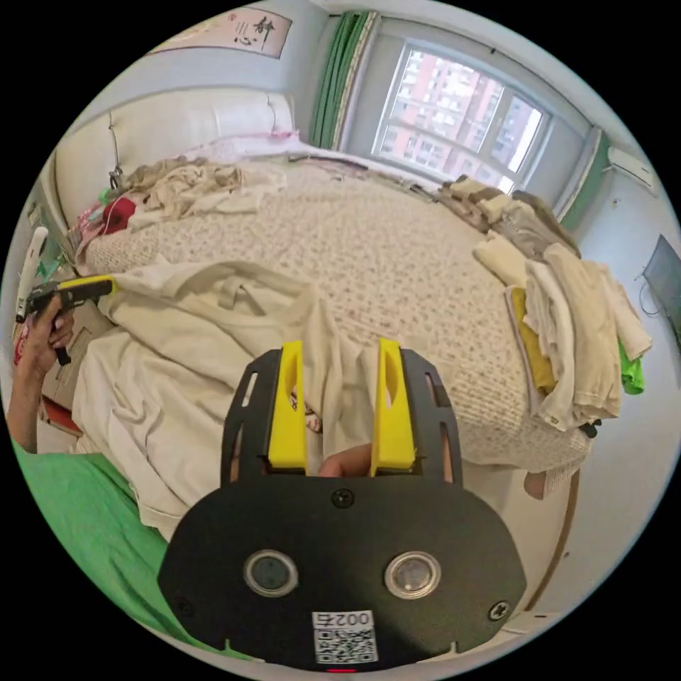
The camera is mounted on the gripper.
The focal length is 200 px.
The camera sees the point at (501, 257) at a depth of 0.469 meters.
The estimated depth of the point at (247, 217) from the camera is 0.407 meters.
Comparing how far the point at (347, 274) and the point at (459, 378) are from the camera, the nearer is the point at (459, 378).
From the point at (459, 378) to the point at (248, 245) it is 0.449 meters.
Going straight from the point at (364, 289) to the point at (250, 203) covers 0.414 meters.
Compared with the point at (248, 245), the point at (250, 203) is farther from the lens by 0.077 meters.
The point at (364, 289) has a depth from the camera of 0.321 meters.
